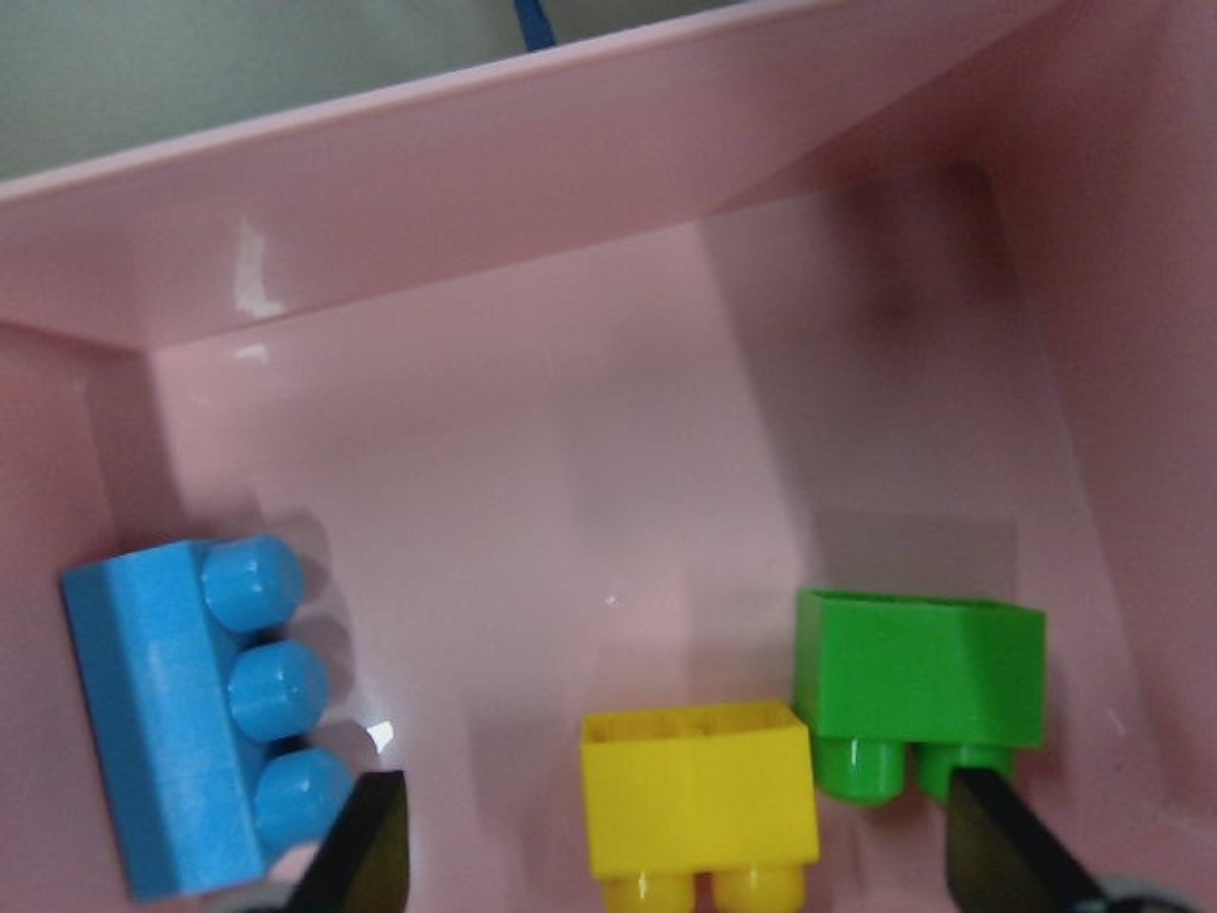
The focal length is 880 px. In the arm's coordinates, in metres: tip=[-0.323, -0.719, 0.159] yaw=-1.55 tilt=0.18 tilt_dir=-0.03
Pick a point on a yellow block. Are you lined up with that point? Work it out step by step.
Yellow block: pixel (691, 788)
Going straight down, the gripper lands at: (655, 673)
Offset right in the picture: about 0.007 m
Offset up in the picture: about -0.023 m
Picture right, in the arm's axes = (cos(yaw), sin(yaw)) = (cos(-1.55), sin(-1.55)) = (0.021, -1.000)
Picture up, in the arm's axes = (-sin(yaw), cos(yaw)) = (1.000, 0.021)
Move = offset right * picture right + offset up * picture up = 0.007 * (0.021, -1.000) + (-0.023) * (1.000, 0.021) = (-0.023, -0.007) m
New position = tip + move = (-0.323, -0.719) + (-0.023, -0.007) = (-0.346, -0.726) m
Length of the move = sqrt((-0.023)^2 + (-0.007)^2) = 0.024 m
Lined up (within 0.02 m)? 0.024 >= 0.02, so no
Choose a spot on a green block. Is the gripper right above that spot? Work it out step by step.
Green block: pixel (940, 676)
Going straight down, the gripper lands at: (655, 673)
Offset right in the picture: about 0.071 m
Offset up in the picture: about 0.005 m
Picture right, in the arm's axes = (cos(yaw), sin(yaw)) = (cos(-1.55), sin(-1.55)) = (0.021, -1.000)
Picture up, in the arm's axes = (-sin(yaw), cos(yaw)) = (1.000, 0.021)
Move = offset right * picture right + offset up * picture up = 0.071 * (0.021, -1.000) + 0.005 * (1.000, 0.021) = (0.006, -0.071) m
New position = tip + move = (-0.323, -0.719) + (0.006, -0.071) = (-0.317, -0.790) m
Length of the move = sqrt(0.006^2 + (-0.071)^2) = 0.071 m
Lined up (within 0.02 m)? 0.071 >= 0.02, so no
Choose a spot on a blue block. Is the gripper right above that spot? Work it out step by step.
Blue block: pixel (196, 702)
Going straight down, the gripper lands at: (655, 673)
Offset right in the picture: about -0.124 m
Offset up in the picture: about 0.001 m
Picture right, in the arm's axes = (cos(yaw), sin(yaw)) = (cos(-1.55), sin(-1.55)) = (0.021, -1.000)
Picture up, in the arm's axes = (-sin(yaw), cos(yaw)) = (1.000, 0.021)
Move = offset right * picture right + offset up * picture up = -0.124 * (0.021, -1.000) + 0.001 * (1.000, 0.021) = (-0.002, 0.124) m
New position = tip + move = (-0.323, -0.719) + (-0.002, 0.124) = (-0.325, -0.595) m
Length of the move = sqrt((-0.002)^2 + 0.124^2) = 0.124 m
Lined up (within 0.02 m)? 0.124 >= 0.02, so no
